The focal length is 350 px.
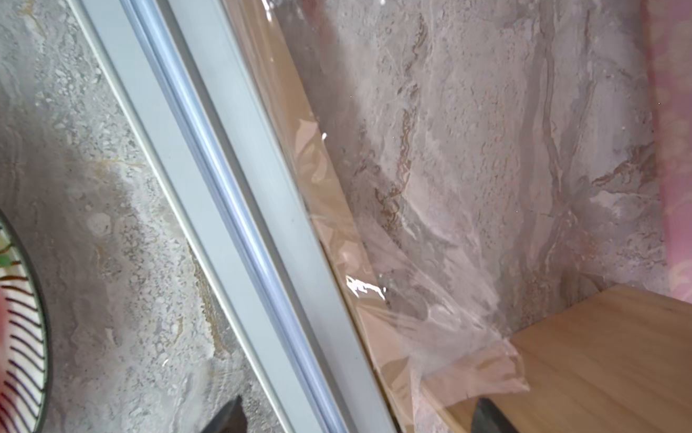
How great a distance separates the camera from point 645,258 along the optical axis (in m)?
0.30

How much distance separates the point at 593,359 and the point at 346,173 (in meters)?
0.19

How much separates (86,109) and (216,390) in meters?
0.15

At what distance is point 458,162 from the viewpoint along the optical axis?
0.770ft

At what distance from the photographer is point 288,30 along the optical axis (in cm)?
19.2

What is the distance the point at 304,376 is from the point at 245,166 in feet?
0.26

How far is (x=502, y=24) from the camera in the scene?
0.766 feet

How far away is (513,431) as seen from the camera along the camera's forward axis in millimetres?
78

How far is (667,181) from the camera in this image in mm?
302

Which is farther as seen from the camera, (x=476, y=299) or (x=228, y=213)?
(x=476, y=299)

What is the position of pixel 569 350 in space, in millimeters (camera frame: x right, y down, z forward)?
(151, 84, 234)

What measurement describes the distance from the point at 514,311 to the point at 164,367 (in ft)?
0.78

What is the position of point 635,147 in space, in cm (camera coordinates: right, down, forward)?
(23.9, -5.2, 28.6)

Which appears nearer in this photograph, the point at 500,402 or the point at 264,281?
the point at 264,281

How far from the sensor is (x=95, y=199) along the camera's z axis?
17.3cm

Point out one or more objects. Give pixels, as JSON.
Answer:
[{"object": "film", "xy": [422, 291]}]

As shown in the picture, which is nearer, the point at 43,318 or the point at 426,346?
the point at 43,318

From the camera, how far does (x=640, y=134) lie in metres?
0.29
